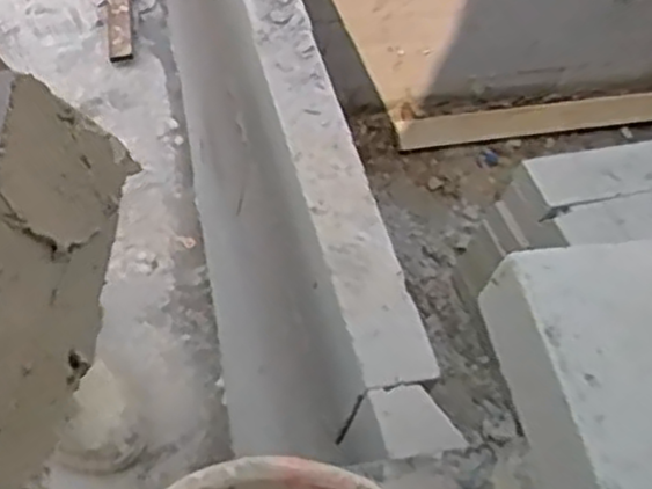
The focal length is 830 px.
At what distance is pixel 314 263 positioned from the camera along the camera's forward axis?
44.38 inches

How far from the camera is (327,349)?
1111 mm

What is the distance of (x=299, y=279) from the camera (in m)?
1.205

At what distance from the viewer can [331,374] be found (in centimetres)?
110.3

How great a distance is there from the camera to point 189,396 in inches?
34.04

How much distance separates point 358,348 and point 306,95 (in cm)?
40.0

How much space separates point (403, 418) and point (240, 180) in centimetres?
60.7

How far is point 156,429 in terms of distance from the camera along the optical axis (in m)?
0.846

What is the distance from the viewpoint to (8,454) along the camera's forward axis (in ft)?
1.122

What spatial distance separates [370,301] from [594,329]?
1.066 ft

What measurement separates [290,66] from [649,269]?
0.617 m

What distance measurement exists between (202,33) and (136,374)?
922mm

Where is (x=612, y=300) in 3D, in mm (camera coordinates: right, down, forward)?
(258, 48, 825)

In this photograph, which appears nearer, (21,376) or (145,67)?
(21,376)

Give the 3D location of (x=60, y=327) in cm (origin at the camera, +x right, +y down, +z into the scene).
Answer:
(-12.0, 3.7, 36.7)

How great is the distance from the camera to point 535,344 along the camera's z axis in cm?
81.7

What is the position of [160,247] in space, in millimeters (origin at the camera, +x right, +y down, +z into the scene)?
(-191, 2, 940)

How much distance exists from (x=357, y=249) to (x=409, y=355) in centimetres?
15.4

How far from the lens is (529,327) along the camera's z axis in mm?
818
